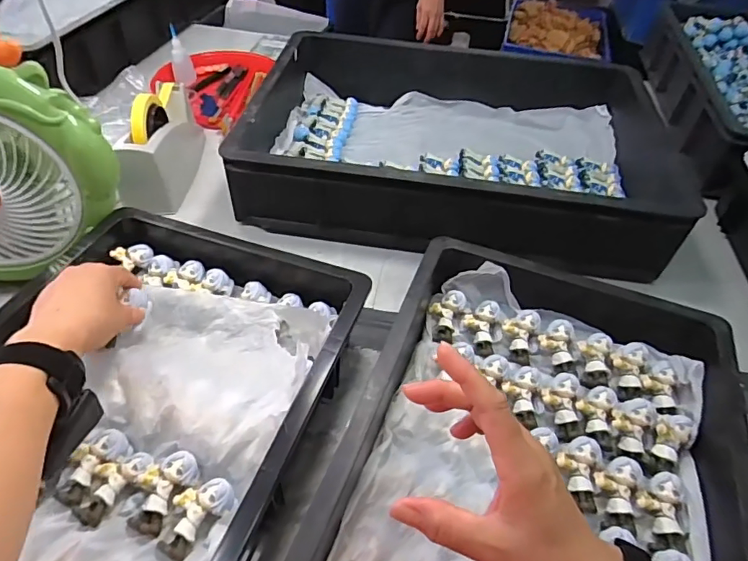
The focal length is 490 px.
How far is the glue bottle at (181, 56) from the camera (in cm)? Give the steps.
Edge pixels: (172, 25), (185, 87)
Actual size ≈ 12.1 cm
Apparent size = √((185 - 172)² + (87 - 25)²) = 63 px
Depth = focal length · actual size / apparent size = 490 · 12.1 / 63 = 94.1 cm
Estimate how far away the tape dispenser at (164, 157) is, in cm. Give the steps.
Edge pixels: (183, 87), (134, 207)
Actual size ≈ 19.4 cm
Apparent size = √((183 - 134)² + (207 - 87)²) = 130 px
Depth = focal length · actual size / apparent size = 490 · 19.4 / 130 = 73.1 cm
